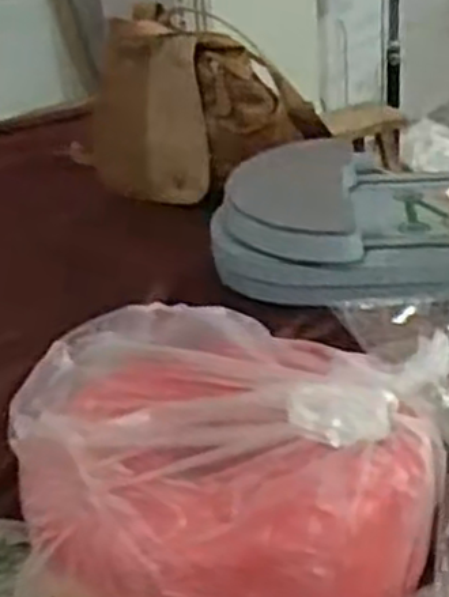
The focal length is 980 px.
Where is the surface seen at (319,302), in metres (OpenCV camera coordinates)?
(0.095, 0.004, 0.975)

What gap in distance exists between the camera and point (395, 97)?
2.48 meters

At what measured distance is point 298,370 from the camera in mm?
716

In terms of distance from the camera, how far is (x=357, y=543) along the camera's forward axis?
61.3 cm

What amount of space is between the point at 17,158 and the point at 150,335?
784 millimetres

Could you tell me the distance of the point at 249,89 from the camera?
4.299 feet

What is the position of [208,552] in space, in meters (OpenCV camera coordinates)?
(-0.009, 0.151, 0.577)

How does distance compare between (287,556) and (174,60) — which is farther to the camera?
(174,60)

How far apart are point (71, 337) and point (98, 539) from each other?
19.9 cm

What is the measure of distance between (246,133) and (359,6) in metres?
1.51

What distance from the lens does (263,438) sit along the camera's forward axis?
0.66 metres

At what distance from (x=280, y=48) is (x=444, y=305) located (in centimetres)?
138.6

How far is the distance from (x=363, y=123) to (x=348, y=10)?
0.56 m

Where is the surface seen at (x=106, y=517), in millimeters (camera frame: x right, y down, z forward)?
(-69, 130, 581)

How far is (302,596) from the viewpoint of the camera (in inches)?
23.85

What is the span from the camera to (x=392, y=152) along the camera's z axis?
7.412 feet

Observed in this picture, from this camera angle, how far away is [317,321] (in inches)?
38.14

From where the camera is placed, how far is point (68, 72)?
235.5 centimetres

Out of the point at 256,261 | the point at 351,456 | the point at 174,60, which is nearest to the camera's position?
the point at 351,456

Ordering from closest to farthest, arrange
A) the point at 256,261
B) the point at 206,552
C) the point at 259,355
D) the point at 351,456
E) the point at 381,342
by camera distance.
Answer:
the point at 206,552 → the point at 351,456 → the point at 259,355 → the point at 381,342 → the point at 256,261

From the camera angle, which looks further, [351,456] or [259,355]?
[259,355]

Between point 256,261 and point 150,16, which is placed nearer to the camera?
point 256,261

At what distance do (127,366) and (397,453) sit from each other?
0.727 feet
